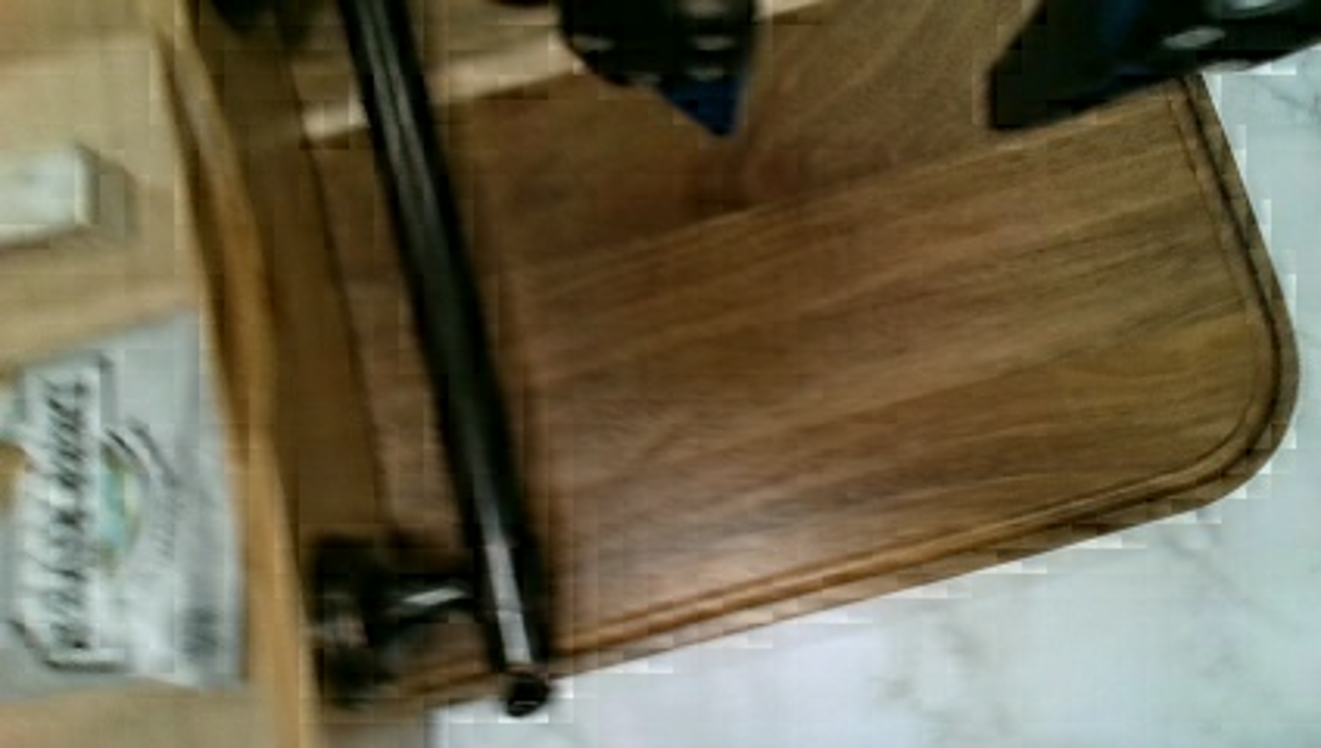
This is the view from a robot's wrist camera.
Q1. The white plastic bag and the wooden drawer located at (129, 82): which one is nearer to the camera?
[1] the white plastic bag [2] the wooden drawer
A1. [1]

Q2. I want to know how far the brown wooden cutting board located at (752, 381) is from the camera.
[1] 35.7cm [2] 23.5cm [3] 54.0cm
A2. [1]

